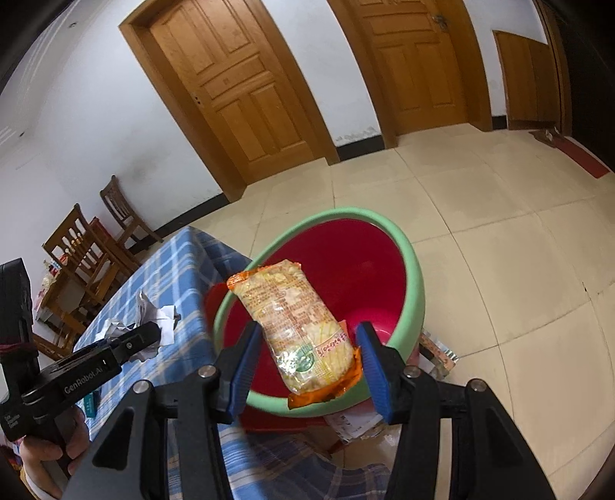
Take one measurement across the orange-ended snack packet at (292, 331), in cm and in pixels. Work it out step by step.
True size ≈ 3.6 cm
Opposite edges: (268, 344), (330, 313)
Size in pixels = sqrt((330 - 268)^2 + (344 - 313)^2) = 69 px
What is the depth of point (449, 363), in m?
0.334
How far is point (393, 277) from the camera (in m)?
0.300
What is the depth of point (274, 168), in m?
1.871
